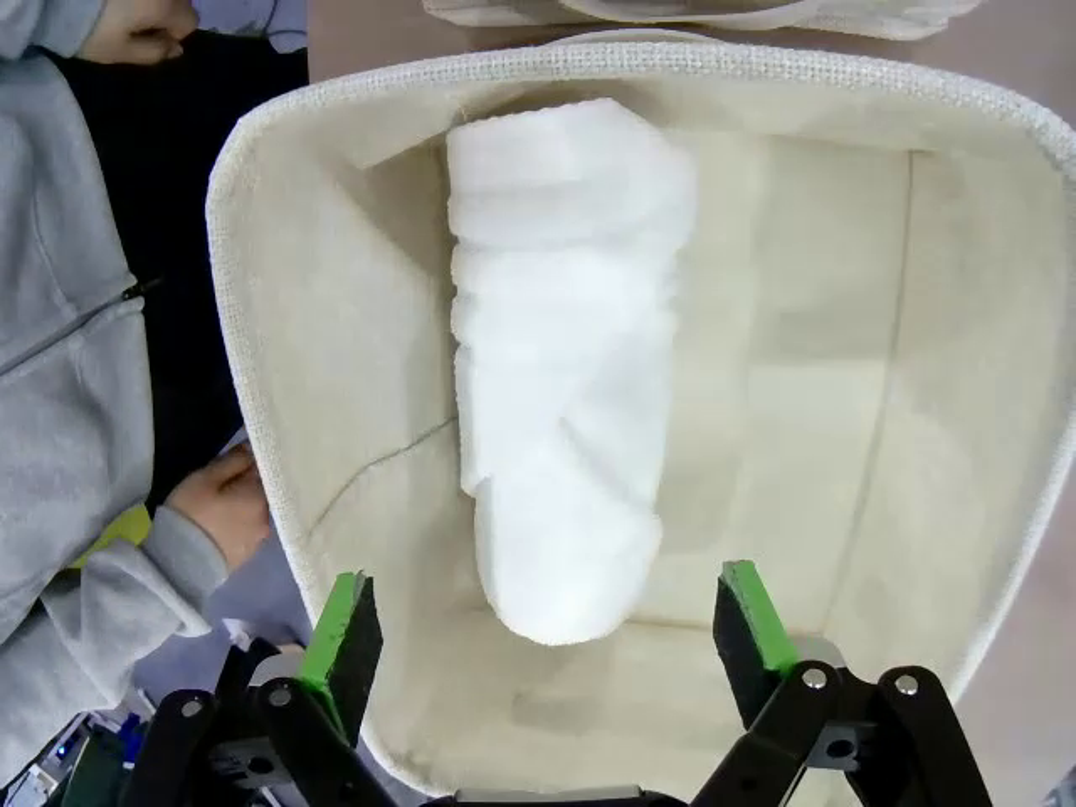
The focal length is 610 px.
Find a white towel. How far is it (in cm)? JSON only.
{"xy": [564, 372], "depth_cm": 19.7}
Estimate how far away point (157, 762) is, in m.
0.074
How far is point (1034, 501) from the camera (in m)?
0.116
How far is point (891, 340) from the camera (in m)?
0.228
